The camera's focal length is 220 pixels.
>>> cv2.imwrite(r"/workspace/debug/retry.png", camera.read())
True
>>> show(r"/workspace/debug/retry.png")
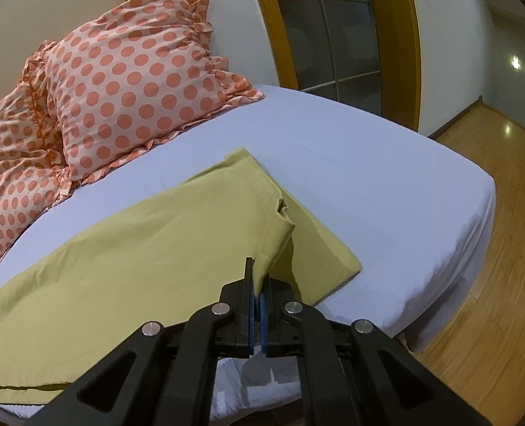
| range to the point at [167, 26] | 0.292 meters |
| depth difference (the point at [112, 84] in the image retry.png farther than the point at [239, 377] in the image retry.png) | 0.186 meters |
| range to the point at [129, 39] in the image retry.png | 0.269 meters |
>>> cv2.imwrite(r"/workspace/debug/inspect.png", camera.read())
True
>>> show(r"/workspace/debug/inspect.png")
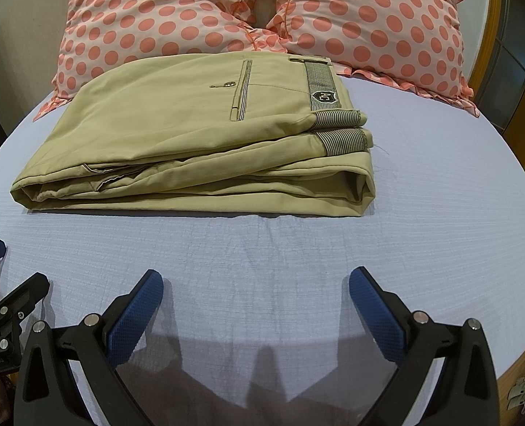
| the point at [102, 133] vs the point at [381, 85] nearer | the point at [102, 133] |
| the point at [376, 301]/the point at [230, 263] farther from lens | the point at [230, 263] |
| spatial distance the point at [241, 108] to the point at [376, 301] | 0.150 meters |
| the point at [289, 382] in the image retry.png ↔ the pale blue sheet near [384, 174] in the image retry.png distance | 0.170 meters |
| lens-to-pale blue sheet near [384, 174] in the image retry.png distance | 0.172 meters |
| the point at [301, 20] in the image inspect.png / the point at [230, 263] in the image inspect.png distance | 0.343 meters |
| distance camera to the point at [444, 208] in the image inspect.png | 0.143 meters |
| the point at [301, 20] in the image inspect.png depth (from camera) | 0.238 meters |
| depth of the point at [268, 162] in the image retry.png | 0.225 meters |
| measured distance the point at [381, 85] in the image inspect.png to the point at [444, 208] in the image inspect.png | 0.225 meters |
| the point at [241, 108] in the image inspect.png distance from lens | 0.154 meters |
